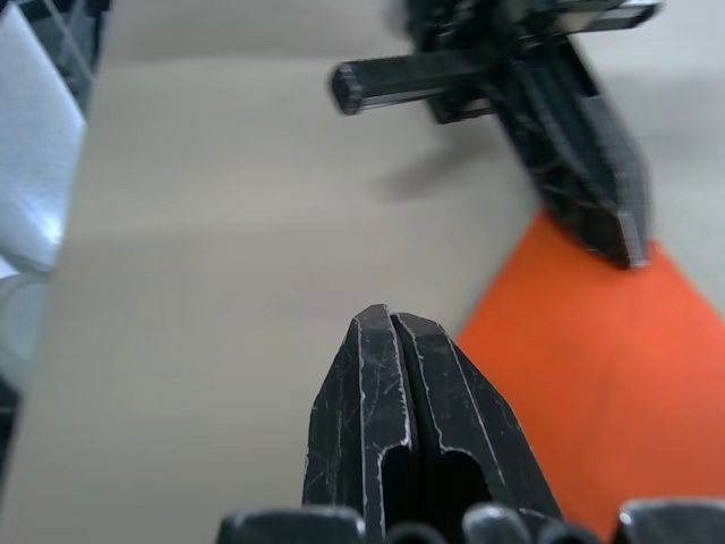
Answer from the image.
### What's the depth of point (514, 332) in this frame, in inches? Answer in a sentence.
Point (514, 332) lies at roughly 5.1 inches from the camera.

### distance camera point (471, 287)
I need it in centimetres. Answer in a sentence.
Seen from the camera, point (471, 287) lies at a depth of 13.7 centimetres.

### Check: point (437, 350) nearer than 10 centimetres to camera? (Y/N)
Y.

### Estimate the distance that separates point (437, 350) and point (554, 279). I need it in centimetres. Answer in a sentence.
As the crow flies, point (437, 350) to point (554, 279) is 8.0 centimetres.

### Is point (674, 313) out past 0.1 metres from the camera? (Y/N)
Y.

